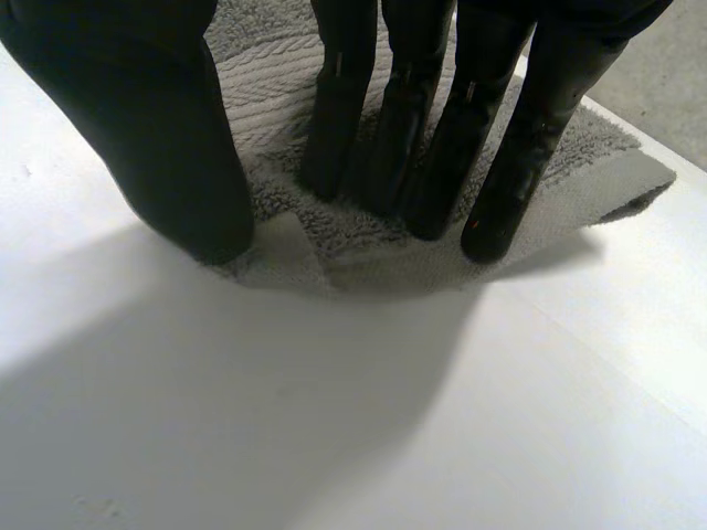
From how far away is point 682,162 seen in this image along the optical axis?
537 millimetres

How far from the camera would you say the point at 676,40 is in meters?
0.511

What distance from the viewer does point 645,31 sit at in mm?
522

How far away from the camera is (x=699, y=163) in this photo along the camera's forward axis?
54.8cm

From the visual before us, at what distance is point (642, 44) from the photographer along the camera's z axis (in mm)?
529

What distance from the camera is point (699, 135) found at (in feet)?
1.759

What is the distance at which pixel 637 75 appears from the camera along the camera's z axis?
1.781 ft
